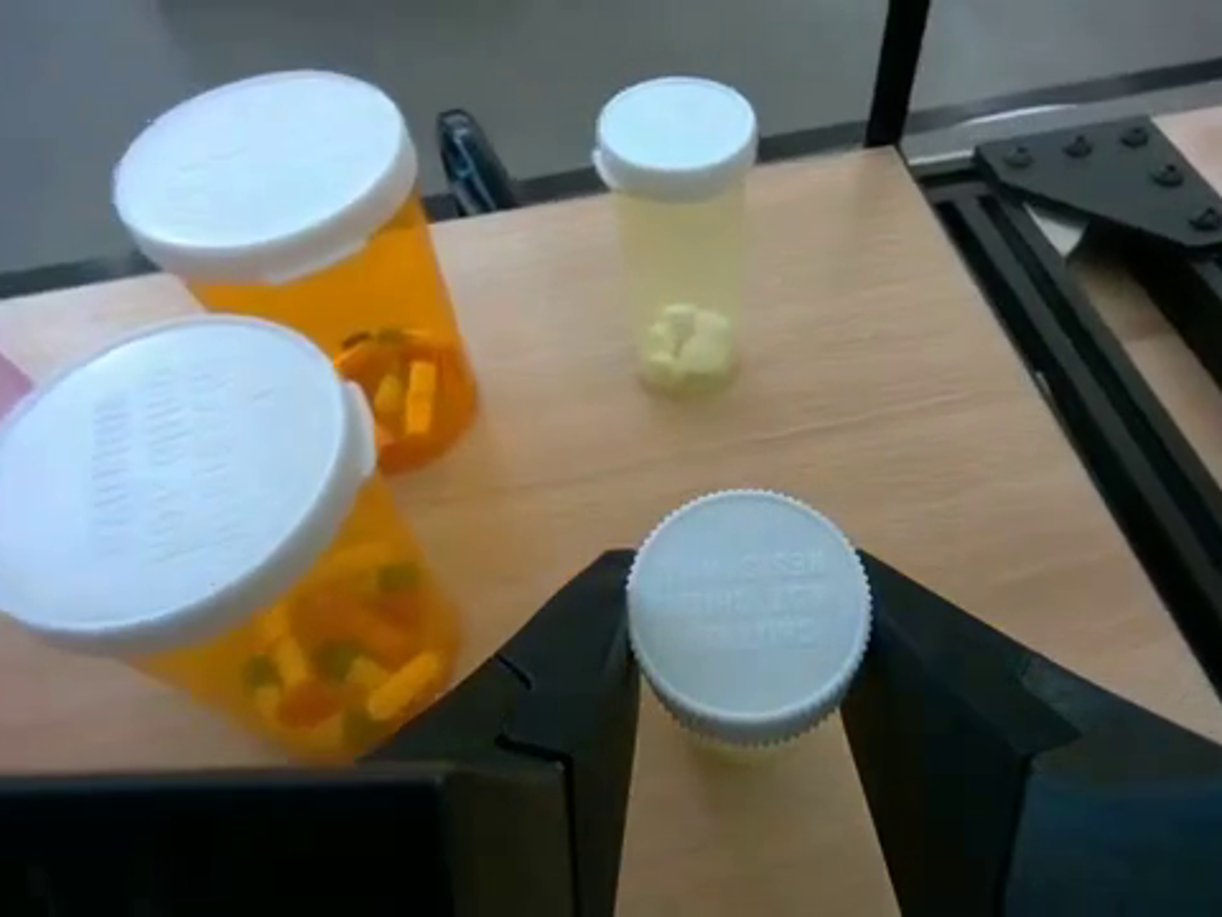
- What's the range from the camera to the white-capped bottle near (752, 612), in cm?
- 7.9cm
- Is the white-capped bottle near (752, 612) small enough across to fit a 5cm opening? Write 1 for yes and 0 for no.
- 1
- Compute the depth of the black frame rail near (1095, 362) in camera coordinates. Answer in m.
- 0.219m
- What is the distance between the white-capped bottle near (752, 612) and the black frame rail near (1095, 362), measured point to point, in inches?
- 7.0in
